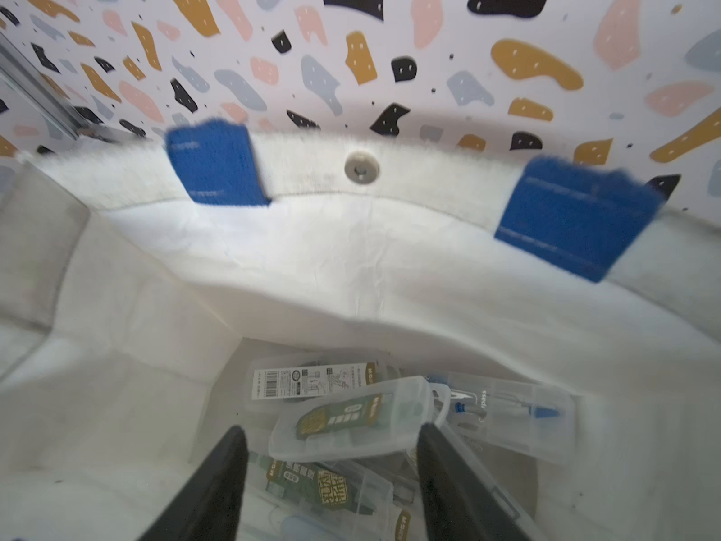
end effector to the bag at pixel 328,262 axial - 102 mm.
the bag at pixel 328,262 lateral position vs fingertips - 4 mm to the left.
